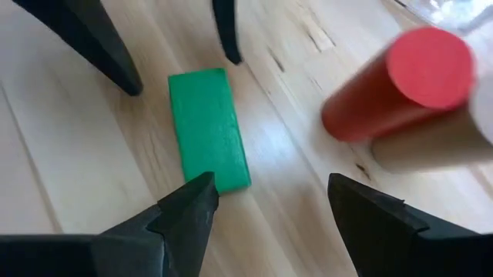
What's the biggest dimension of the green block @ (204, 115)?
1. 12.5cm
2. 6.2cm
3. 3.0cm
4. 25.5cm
2. 6.2cm
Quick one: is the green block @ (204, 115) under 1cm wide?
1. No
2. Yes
1. No
